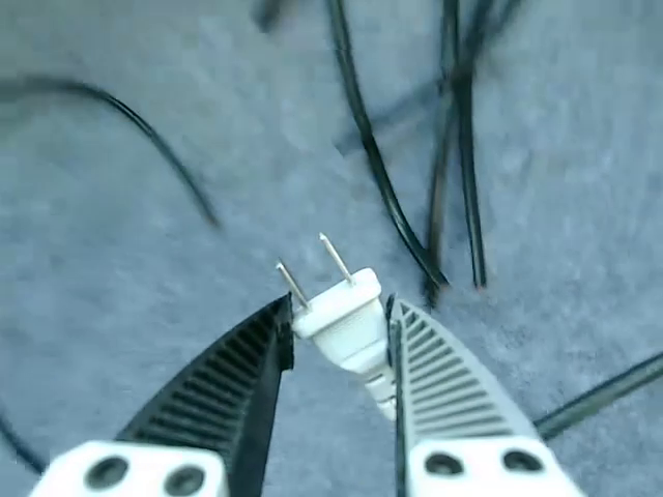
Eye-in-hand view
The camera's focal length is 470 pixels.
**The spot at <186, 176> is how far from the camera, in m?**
0.207

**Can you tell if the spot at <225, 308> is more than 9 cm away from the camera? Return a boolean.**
true

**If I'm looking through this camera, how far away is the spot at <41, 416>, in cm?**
23.8

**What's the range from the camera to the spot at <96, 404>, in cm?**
22.9

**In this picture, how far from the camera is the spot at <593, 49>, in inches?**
6.5

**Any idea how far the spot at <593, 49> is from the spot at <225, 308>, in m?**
0.176

